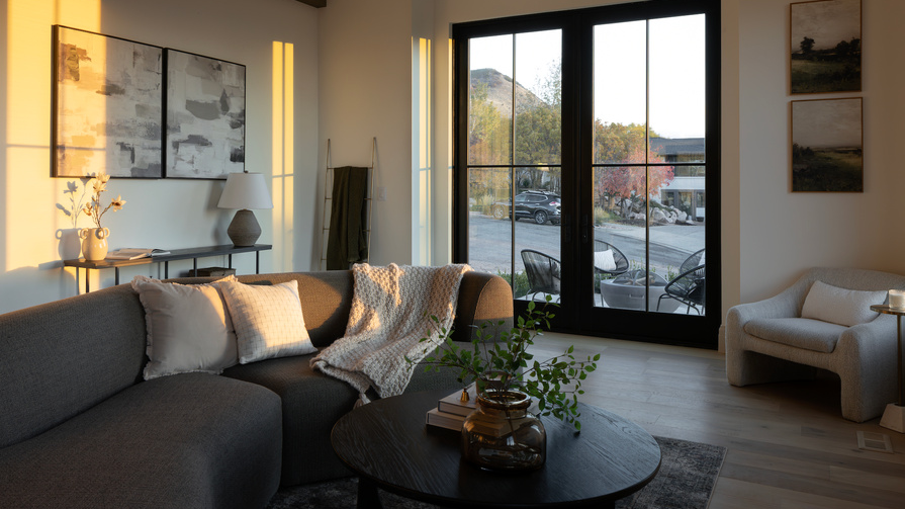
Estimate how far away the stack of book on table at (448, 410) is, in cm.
212.1
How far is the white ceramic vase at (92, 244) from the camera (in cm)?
409.0
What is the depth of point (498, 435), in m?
1.845
